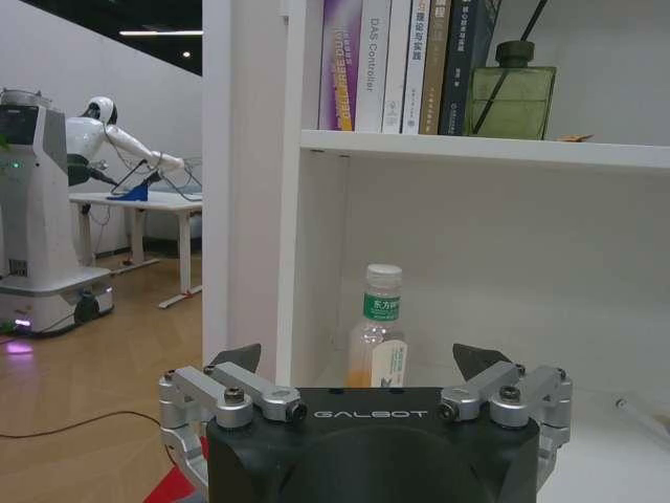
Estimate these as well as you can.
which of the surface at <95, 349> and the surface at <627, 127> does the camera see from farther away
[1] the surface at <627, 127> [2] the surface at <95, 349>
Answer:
2
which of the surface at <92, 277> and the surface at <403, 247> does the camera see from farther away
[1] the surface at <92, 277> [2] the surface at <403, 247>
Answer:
1
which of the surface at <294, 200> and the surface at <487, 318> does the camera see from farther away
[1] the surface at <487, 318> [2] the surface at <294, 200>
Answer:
1
